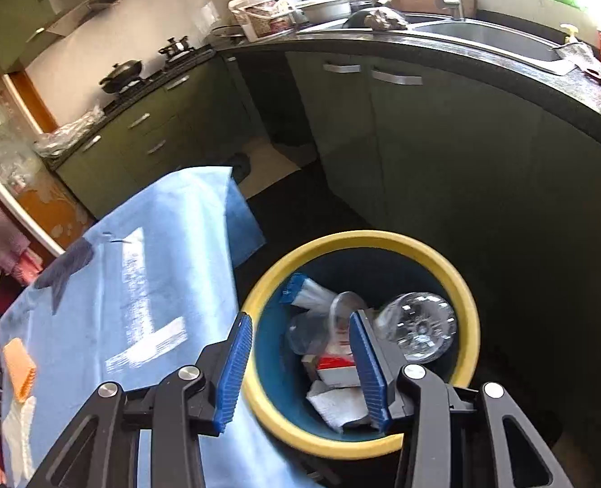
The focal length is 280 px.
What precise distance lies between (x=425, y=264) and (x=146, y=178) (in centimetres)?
182.4

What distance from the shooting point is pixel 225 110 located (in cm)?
159.9

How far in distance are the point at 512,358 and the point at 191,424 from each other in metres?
0.882

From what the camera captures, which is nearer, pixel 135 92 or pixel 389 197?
pixel 389 197

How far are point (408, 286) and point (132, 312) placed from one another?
0.311 m

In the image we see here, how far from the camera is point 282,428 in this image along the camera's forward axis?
0.636 ft

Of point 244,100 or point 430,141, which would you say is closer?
point 430,141

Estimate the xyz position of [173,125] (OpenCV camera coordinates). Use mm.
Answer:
(-787, -745, 1497)

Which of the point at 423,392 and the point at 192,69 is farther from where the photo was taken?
the point at 192,69

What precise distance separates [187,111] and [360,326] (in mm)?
1784

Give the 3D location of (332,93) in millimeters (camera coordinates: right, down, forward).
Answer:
(94, -431, 711)

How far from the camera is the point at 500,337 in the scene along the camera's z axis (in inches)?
23.87

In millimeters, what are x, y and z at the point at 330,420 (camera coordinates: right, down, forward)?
(35, 200, 269)

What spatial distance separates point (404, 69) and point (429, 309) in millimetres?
451

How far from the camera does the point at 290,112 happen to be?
1.089 m

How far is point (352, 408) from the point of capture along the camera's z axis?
273mm

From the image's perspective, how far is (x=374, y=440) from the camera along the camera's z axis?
173mm

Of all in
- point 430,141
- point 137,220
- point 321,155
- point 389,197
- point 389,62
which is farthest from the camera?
point 321,155

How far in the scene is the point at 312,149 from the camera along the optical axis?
1143mm

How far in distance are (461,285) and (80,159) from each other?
1.938 metres

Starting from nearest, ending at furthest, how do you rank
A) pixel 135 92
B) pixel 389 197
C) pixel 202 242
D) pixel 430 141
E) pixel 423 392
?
1. pixel 423 392
2. pixel 202 242
3. pixel 430 141
4. pixel 389 197
5. pixel 135 92

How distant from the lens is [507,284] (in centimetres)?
49.2

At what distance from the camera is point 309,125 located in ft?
3.304
